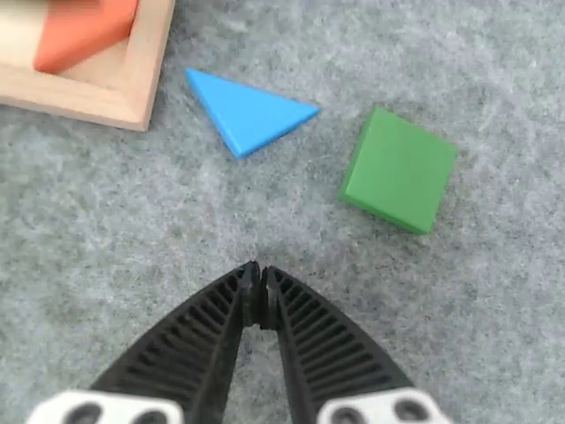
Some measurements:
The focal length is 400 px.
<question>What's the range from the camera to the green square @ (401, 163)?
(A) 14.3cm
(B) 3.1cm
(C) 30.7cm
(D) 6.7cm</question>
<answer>(A)</answer>
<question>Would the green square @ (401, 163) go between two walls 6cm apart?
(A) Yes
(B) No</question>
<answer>(A)</answer>
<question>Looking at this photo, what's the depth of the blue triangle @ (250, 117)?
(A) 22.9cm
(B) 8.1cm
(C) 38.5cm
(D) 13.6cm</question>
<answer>(D)</answer>
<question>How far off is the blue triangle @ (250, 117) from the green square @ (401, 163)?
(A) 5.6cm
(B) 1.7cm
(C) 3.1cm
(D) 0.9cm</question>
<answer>(A)</answer>
